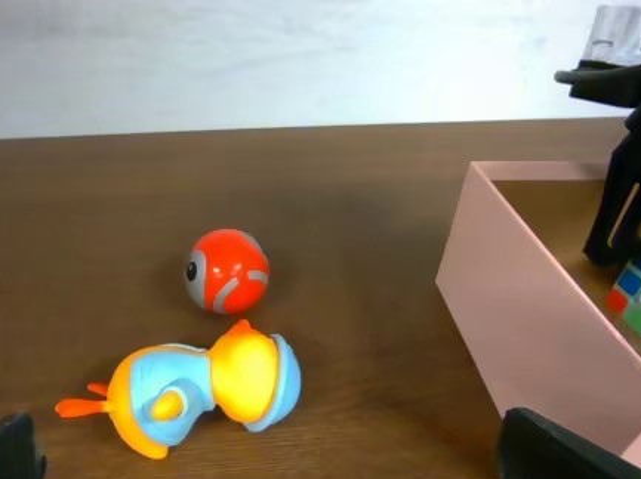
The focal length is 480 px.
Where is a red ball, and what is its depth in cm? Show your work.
Pixel: (228, 265)
Edges: (185, 271), (268, 271)
Size in pixels = 268 - 185 = 83 px
True size ≈ 5.5 cm
Depth = focal length × true size / size in pixels = 480 × 5.5 / 83 = 31.8 cm
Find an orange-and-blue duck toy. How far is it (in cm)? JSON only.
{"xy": [175, 379], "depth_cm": 23.7}
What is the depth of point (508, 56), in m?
0.599
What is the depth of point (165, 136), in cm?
59.3
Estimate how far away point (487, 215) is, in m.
0.289
